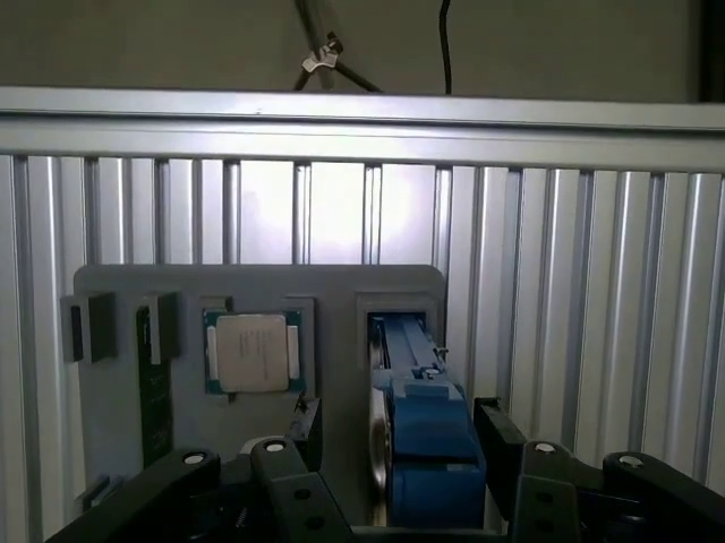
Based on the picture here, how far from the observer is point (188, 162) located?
24.7cm

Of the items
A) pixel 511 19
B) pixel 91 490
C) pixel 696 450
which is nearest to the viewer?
pixel 91 490

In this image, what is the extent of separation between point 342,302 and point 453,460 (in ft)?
0.465

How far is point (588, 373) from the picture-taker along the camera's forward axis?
257mm

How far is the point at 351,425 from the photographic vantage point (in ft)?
0.823

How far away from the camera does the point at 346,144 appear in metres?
0.246

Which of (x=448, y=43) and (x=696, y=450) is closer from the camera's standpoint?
(x=696, y=450)

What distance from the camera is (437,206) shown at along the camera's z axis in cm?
25.1

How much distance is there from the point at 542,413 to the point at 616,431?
46mm

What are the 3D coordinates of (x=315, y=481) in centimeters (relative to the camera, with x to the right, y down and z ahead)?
(-1.0, 4.2, 9.3)

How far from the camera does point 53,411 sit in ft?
0.841

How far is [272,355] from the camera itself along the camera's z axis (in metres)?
0.233

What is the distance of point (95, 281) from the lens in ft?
0.789

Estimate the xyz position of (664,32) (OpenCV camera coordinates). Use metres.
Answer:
(0.695, -0.565, 1.019)

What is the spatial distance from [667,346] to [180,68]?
1117mm

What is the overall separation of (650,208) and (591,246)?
0.040 meters

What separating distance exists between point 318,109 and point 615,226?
179 millimetres

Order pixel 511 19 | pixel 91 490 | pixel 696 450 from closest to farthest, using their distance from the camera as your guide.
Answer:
pixel 91 490 → pixel 696 450 → pixel 511 19

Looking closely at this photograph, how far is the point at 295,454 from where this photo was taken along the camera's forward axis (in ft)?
0.355

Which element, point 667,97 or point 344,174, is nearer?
point 344,174

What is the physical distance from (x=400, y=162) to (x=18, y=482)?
288 mm

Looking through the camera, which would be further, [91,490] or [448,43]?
[448,43]

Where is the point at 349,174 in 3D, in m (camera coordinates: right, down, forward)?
(-0.007, -0.057, 0.249)
